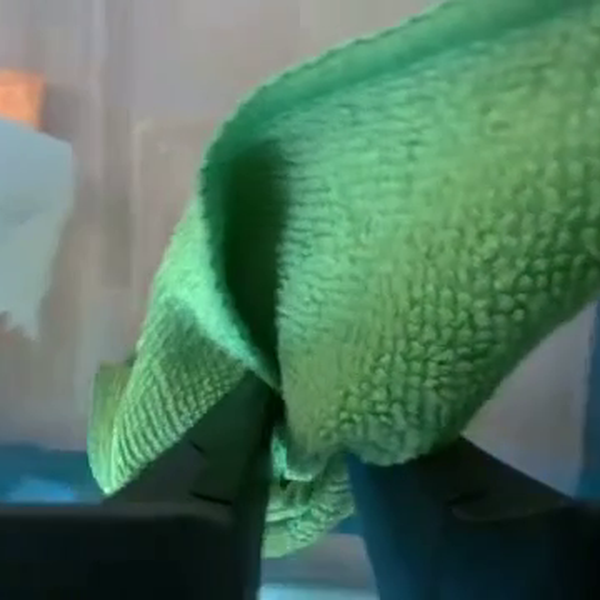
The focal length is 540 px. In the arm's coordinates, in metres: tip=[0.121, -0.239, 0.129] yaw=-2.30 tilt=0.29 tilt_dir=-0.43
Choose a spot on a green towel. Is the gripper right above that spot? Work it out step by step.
Green towel: at (460, 269)
Where the gripper would land: (313, 398)
Error right in the image ≈ 0.018 m
Error up in the image ≈ 0.026 m
Image right, in the arm's axes = (cos(yaw), sin(yaw)) = (cos(-2.30), sin(-2.30)) = (-0.666, -0.746)
Image up, in the arm's axes = (-sin(yaw), cos(yaw)) = (0.746, -0.666)
Move = error right × image right + error up × image up = 0.018 × (-0.666, -0.746) + 0.026 × (0.746, -0.666) = (0.007, -0.031) m
Goal = tip + move = (0.121, -0.239) + (0.007, -0.031) = (0.128, -0.270) m
Length of the move = √(0.007² + (-0.031)²) = 0.032 m
Lined up (within 0.02 m)? 0.032 ≥ 0.02, so no
